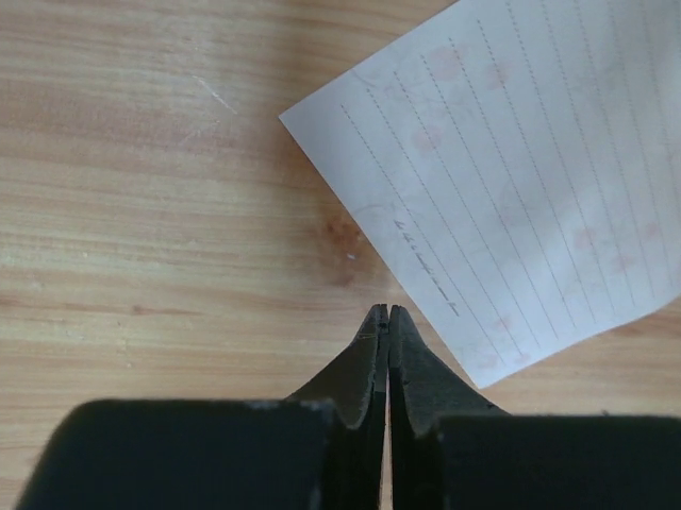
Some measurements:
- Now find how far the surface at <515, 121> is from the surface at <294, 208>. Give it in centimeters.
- Close to 6.9 cm.
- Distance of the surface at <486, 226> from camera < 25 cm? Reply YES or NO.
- YES
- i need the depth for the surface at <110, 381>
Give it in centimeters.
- That's 17.2 cm.
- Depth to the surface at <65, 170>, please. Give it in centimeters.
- 12.7 cm.
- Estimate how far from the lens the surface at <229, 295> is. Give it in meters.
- Maybe 0.154 m.
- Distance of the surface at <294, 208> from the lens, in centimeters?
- 13.8 cm or so.
